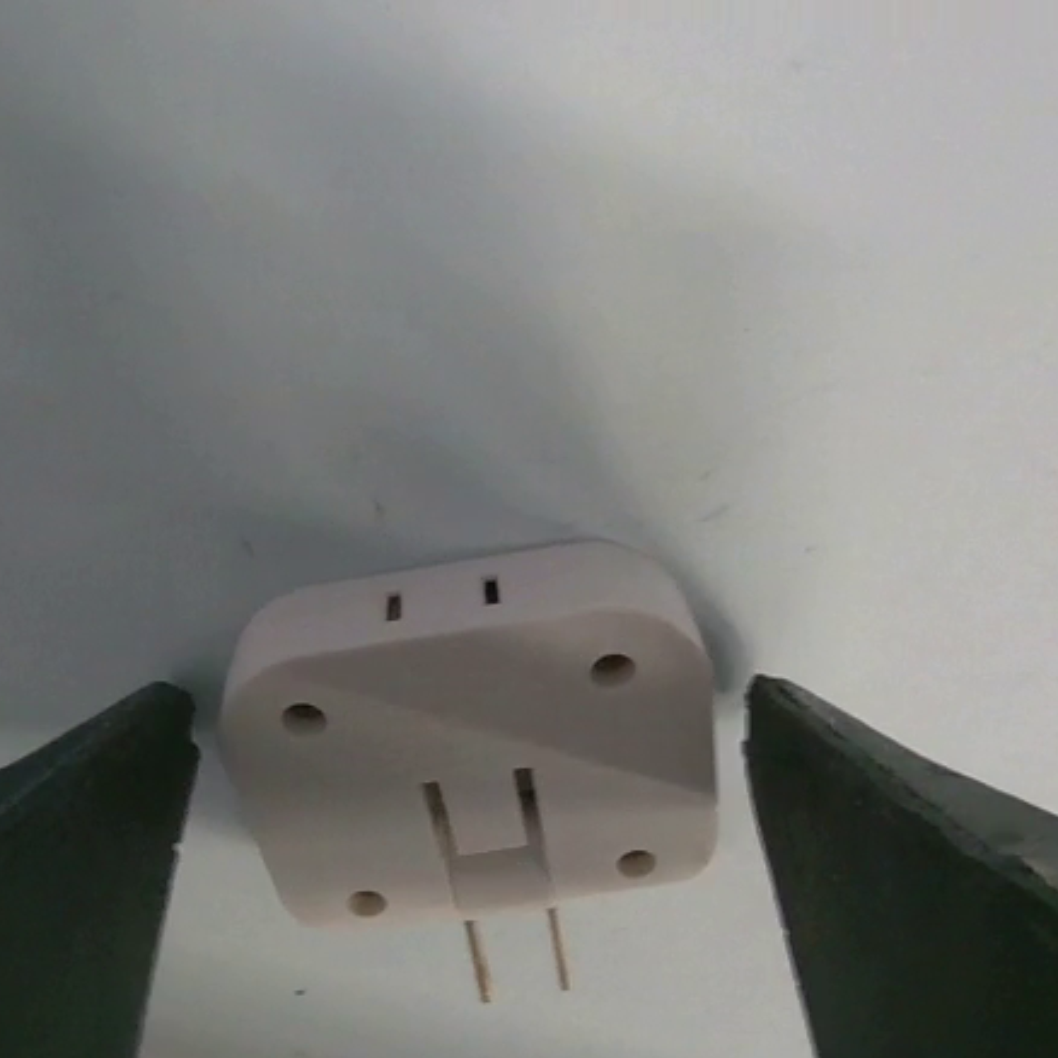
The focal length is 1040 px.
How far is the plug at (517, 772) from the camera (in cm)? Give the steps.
True span ≈ 6.4 cm
Edge pixels: (248, 819), (710, 740)
Span in pixels = √((710 - 248)² + (819 - 740)²) = 469 px
Distance = focal length × true span / span in pixels = 1040 × 6.4 / 469 = 14.2 cm
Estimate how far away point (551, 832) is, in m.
0.147
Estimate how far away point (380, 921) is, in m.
0.156
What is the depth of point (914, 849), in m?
0.094
